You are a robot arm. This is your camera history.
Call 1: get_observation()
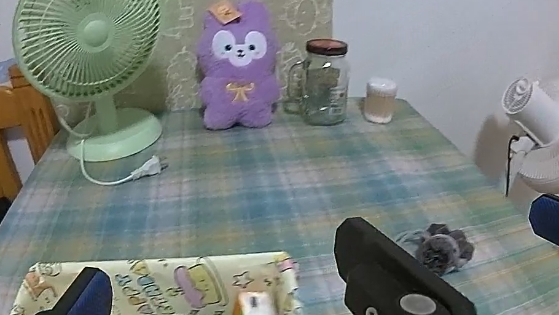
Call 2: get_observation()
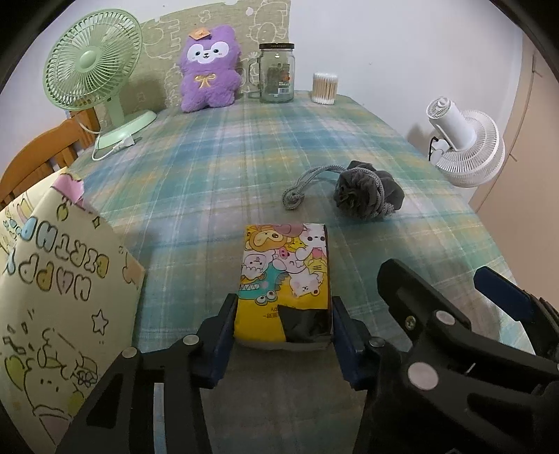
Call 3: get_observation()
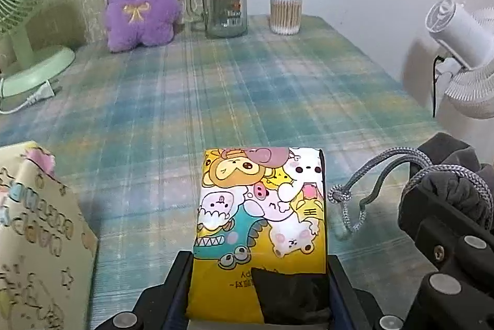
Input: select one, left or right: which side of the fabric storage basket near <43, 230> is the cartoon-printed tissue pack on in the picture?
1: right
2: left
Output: 1
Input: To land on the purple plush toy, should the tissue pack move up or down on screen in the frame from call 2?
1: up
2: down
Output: 1
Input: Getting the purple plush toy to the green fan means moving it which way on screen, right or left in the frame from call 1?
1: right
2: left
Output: 2
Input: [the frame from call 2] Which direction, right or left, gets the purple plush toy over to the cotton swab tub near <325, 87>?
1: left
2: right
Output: 2
